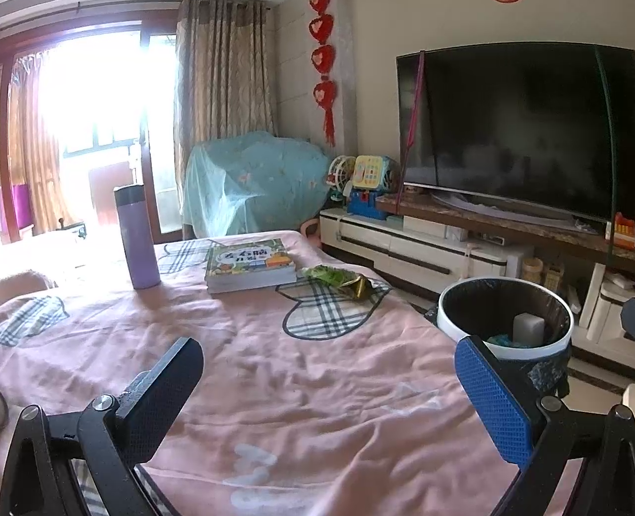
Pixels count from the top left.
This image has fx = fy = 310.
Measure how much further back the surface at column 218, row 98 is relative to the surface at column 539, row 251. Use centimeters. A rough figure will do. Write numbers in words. One hundred nineteen centimetres
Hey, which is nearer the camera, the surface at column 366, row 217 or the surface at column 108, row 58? The surface at column 366, row 217
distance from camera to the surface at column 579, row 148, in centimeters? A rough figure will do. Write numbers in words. Seventy-nine centimetres
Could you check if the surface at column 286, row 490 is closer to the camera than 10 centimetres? No
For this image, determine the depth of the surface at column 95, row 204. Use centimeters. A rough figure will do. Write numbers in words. Two hundred eighty-nine centimetres
